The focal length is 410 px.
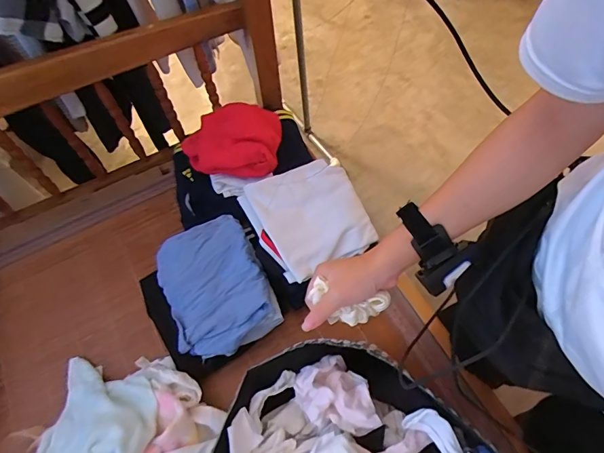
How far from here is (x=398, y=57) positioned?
70.16 inches

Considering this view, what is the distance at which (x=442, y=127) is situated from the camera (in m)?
1.557

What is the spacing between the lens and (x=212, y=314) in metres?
0.749

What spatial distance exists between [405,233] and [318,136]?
1172mm

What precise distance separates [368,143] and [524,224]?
1157 mm

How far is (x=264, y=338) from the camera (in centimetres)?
79.2

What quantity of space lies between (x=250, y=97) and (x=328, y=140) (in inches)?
22.09

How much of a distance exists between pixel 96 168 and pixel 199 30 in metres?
0.441

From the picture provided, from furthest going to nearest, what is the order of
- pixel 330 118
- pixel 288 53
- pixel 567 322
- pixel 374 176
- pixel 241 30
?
pixel 288 53, pixel 330 118, pixel 374 176, pixel 241 30, pixel 567 322

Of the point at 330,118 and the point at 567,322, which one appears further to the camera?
the point at 330,118

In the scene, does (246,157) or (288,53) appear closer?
(246,157)

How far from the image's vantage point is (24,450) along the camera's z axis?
2.365 feet

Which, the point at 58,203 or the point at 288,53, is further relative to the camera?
the point at 288,53

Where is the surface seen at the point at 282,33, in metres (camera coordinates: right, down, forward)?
(-0.087, -0.871, 1.835)

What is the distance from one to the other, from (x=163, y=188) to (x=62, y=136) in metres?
0.238

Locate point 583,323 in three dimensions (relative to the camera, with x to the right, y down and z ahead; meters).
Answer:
(0.240, 0.083, 0.347)

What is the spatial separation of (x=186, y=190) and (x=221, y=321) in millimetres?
343

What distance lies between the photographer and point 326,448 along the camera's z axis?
59.0cm

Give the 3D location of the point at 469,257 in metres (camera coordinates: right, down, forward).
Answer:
(0.180, 0.033, 0.438)

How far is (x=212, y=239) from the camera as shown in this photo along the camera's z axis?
0.824 meters

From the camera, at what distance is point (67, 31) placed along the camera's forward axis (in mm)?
732

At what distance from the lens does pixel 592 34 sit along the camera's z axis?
24.8cm

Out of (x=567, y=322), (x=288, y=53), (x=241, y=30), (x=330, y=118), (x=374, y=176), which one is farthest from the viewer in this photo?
(x=288, y=53)
